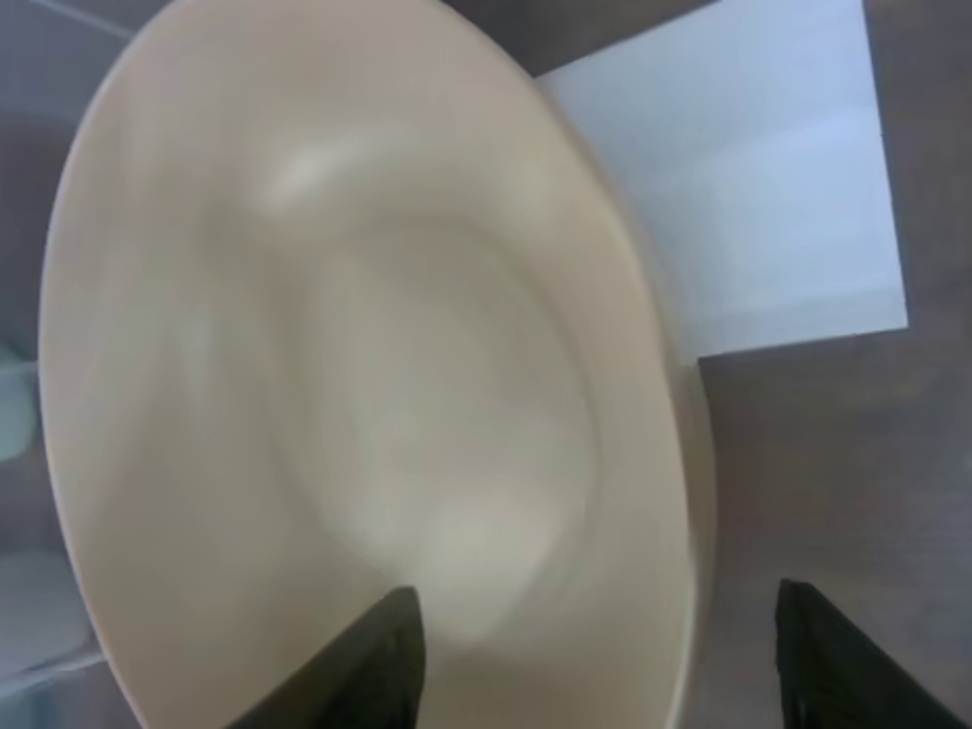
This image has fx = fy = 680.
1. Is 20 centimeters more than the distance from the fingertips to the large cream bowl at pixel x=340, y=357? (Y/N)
Y.
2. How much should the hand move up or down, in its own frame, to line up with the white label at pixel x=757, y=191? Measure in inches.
1.8 inches up.
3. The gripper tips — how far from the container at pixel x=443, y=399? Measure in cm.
9.7 centimeters.
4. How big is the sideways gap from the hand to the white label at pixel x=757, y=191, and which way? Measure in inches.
1.5 inches right.
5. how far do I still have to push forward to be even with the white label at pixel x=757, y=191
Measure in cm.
7.6 centimeters.
